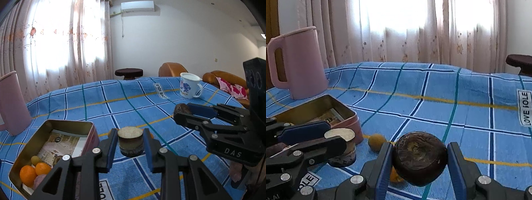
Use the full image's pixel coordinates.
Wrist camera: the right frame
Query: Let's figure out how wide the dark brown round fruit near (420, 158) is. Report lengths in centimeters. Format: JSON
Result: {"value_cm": 3.8}
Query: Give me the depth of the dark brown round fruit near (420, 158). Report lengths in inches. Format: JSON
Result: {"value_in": 4.3}
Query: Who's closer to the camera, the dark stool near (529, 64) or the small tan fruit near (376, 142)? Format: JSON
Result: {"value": "small tan fruit"}
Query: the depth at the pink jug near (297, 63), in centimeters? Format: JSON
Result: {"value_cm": 41.3}
